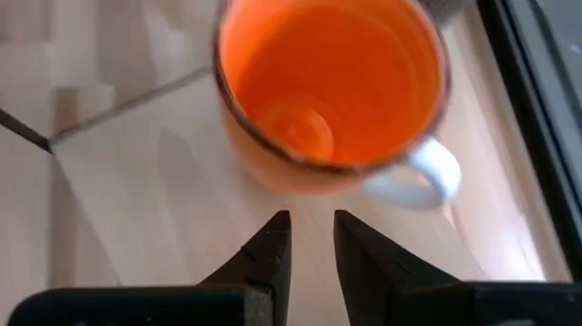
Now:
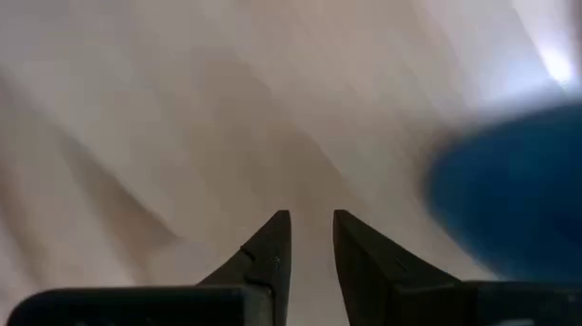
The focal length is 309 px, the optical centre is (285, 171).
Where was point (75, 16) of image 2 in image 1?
[157, 222]
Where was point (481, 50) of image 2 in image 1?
hidden
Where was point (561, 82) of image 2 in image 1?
hidden
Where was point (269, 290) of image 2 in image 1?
on the gripper
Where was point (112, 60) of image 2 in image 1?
[171, 252]
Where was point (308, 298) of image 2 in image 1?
out of view
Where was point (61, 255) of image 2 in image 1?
out of view
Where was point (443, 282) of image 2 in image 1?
on the gripper
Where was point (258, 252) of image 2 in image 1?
on the gripper
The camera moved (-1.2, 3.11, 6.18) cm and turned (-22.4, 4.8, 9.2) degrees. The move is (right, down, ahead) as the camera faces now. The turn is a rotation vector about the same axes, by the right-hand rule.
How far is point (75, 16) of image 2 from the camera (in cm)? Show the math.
In image 1: (157, 222)
Lens distortion: small
Without the rotation = (157, 222) rotated by (22.4, -4.8, -9.2) degrees = (126, 123)
Shift in y = 123 - 16 = 107 px
Pixels from centre = 123 - 171 = -48 px
Depth = (focal length * move down - pixels from centre * move ahead) / shift = (309 * 3.11 - (-48) * 6.18) / 107 = (960.99 - (-296.64)) / 107 = 1257.63 / 107 = 11.8 cm
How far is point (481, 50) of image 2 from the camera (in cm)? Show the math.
In image 1: hidden, so can't triangulate
Depth ~ 15.3 cm
